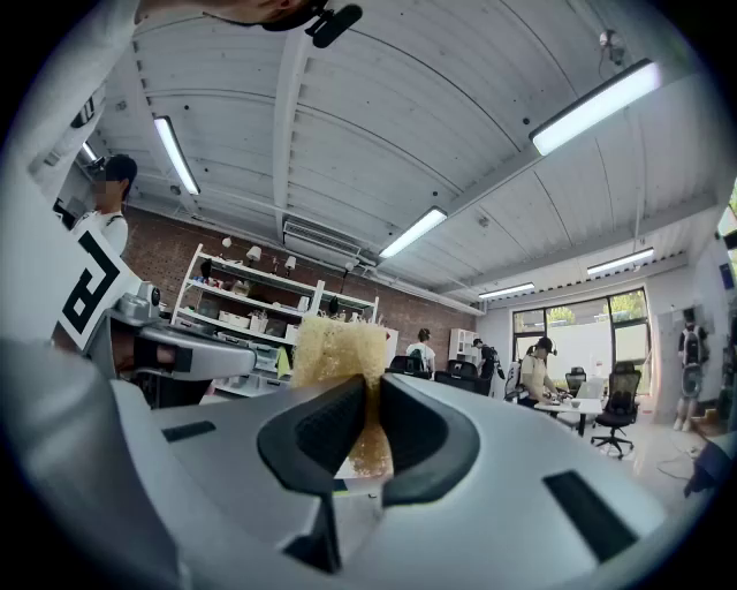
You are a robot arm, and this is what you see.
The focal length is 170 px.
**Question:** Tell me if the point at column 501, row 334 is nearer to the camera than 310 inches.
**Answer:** yes

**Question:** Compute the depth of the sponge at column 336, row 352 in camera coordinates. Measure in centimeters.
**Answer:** 10.5 centimeters

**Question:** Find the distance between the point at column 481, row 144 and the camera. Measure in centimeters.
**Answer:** 105.6 centimeters

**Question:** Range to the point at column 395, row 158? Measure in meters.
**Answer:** 1.408 meters

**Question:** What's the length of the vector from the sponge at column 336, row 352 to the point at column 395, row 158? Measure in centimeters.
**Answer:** 184.4 centimeters

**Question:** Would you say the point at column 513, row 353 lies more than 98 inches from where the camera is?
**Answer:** yes

